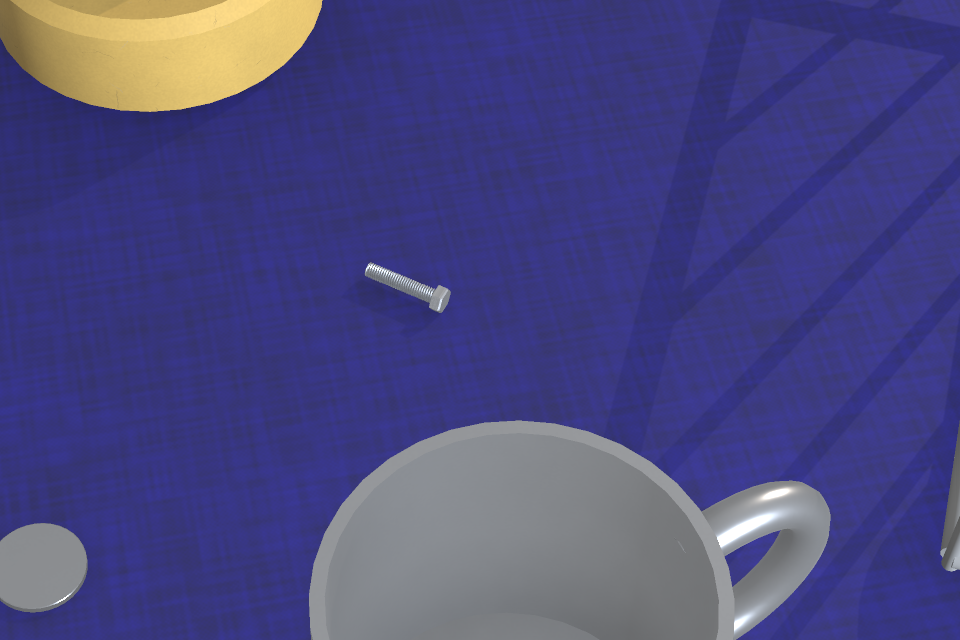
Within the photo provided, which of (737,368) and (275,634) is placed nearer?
(275,634)

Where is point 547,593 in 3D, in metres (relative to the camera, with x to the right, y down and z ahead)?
(0.015, 0.061, 0.467)

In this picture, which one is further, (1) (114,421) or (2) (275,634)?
(1) (114,421)

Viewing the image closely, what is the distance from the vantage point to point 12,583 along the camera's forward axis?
1.576 feet

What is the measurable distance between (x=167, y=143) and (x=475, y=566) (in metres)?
0.168

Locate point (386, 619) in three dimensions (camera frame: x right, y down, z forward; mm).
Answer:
(-20, 65, 455)

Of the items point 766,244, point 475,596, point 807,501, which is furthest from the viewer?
point 766,244

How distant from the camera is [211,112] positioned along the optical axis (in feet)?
1.871

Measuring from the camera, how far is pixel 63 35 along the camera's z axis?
0.547m

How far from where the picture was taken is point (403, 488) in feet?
1.372

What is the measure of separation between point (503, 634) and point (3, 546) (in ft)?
0.388

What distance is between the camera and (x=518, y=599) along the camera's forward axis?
47.1 centimetres

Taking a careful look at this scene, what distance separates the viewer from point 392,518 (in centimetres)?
42.4

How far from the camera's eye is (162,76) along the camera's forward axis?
55.4 cm

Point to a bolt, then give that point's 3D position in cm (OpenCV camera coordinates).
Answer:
(410, 286), at (-1.8, -0.9, 53.1)

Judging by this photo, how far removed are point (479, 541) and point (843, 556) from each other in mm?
96

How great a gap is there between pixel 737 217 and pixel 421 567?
15.4 cm

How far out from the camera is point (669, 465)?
1.661 feet
